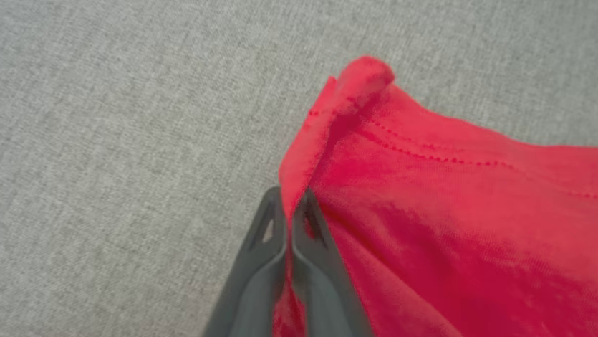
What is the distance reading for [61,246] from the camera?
0.348 ft

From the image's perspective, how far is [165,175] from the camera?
119 millimetres

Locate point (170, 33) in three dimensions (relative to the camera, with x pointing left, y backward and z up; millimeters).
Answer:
(51, -139, 54)

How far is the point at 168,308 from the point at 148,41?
102 millimetres

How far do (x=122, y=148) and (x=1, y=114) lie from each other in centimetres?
4.8

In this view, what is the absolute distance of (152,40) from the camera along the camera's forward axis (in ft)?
0.451

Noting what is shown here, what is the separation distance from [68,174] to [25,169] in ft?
0.050

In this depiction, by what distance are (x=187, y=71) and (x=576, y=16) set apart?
15.4cm

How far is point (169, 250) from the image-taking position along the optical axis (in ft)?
0.361

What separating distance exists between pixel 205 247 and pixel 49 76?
0.090 meters

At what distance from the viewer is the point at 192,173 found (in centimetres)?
12.1

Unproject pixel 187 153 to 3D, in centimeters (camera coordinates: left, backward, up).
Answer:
(4.0, -12.3, 0.5)

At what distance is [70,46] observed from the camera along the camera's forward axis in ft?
0.436

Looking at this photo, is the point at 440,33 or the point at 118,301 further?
the point at 440,33

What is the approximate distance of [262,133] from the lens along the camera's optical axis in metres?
0.127

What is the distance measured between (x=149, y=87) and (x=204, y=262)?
70mm

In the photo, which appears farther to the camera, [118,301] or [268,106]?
[268,106]

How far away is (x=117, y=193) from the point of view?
0.377ft

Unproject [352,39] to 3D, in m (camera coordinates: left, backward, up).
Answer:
(-0.021, -0.138, 0.050)

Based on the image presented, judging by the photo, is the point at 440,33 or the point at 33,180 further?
the point at 440,33

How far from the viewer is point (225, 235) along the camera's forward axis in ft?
0.374
